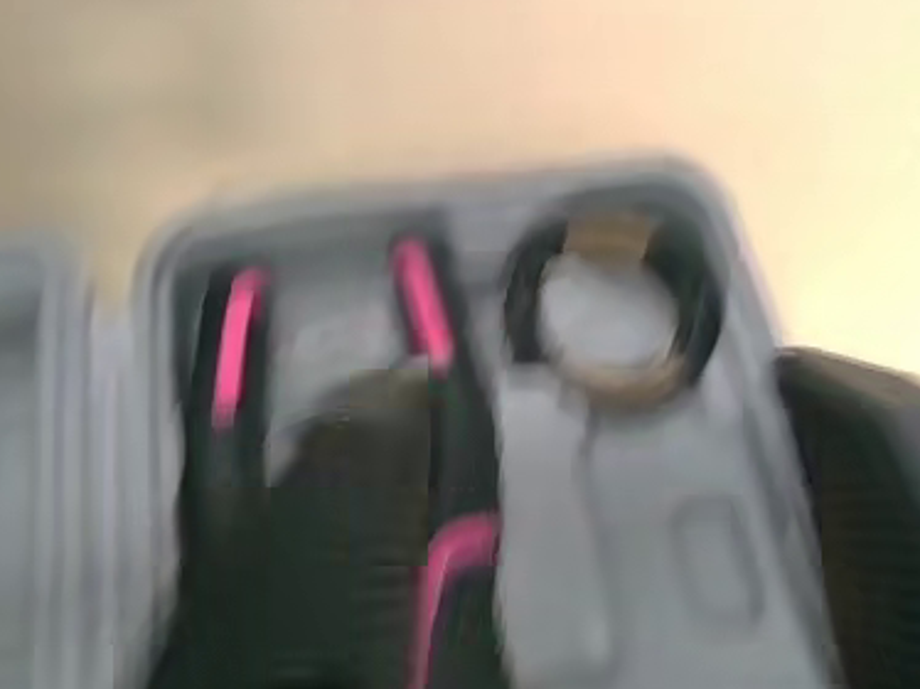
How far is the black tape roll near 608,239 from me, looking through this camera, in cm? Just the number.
20.4
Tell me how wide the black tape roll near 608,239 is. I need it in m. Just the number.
0.044
